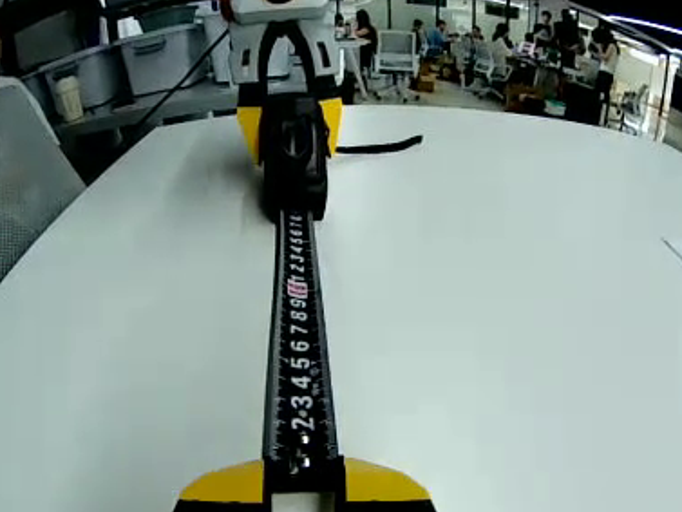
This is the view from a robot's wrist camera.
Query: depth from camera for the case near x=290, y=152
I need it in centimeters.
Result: roughly 24.7 cm
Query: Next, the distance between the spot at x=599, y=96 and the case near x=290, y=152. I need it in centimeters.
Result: roughly 519.4 cm
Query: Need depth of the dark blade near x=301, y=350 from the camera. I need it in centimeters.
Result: roughly 15.8 cm
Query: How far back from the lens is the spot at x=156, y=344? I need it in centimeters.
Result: roughly 17.0 cm
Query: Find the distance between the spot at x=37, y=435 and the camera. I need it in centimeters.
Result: roughly 11.7 cm
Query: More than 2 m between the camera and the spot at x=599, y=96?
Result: yes
